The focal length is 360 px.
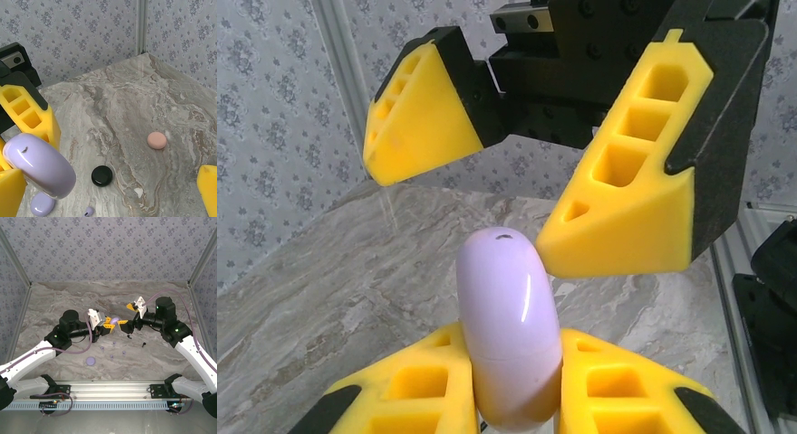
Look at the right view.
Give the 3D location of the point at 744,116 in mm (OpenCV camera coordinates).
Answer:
(55, -24, 83)

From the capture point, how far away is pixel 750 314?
17.25 inches

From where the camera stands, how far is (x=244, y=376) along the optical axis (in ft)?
1.373

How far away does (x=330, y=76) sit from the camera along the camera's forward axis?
0.721 meters

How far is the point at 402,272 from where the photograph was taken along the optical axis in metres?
0.554

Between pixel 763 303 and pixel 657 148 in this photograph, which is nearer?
pixel 657 148

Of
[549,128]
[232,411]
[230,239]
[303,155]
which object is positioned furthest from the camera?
[303,155]

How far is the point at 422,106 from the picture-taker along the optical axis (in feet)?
0.516

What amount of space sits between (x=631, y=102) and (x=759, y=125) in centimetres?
63.5

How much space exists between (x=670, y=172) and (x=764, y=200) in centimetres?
71.3

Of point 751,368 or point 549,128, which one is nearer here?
point 549,128

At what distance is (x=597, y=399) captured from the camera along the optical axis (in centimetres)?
5.9

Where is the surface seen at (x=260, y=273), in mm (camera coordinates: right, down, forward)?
(-405, 91, 569)

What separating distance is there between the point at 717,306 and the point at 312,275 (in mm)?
595

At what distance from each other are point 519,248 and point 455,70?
0.118 metres

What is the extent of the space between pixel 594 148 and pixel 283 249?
68.4cm

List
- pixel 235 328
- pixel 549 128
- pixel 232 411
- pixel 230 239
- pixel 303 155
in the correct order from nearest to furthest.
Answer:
pixel 549 128 < pixel 232 411 < pixel 235 328 < pixel 230 239 < pixel 303 155

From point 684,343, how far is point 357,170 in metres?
0.744

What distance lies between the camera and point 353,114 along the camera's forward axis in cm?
77.9

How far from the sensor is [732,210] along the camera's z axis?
0.104m

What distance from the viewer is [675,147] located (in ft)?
0.249

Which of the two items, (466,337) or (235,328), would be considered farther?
(235,328)

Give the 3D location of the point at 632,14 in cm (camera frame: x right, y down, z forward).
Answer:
(3.8, -6.4, 11.1)
